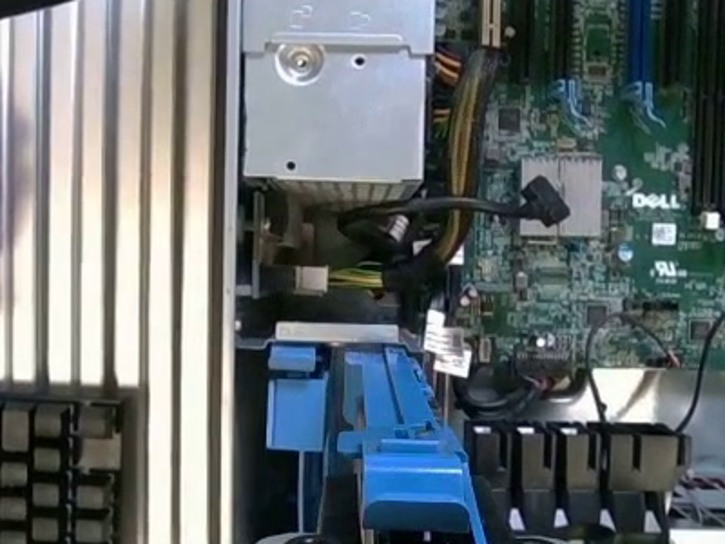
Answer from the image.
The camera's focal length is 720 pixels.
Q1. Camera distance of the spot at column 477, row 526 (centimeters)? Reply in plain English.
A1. The spot at column 477, row 526 appears at a camera distance of 11.4 cm.

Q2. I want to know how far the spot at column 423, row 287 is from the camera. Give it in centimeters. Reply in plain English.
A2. From where the picture was taken, the spot at column 423, row 287 is about 35.1 cm away.

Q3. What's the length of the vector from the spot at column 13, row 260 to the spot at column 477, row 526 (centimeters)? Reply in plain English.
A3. The distance separating the spot at column 13, row 260 and the spot at column 477, row 526 is roughly 38.0 cm.

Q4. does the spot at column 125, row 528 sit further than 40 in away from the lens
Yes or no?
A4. No.

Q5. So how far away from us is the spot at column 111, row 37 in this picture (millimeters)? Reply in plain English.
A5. Relative to the camera, the spot at column 111, row 37 sits at a depth of 414 mm.

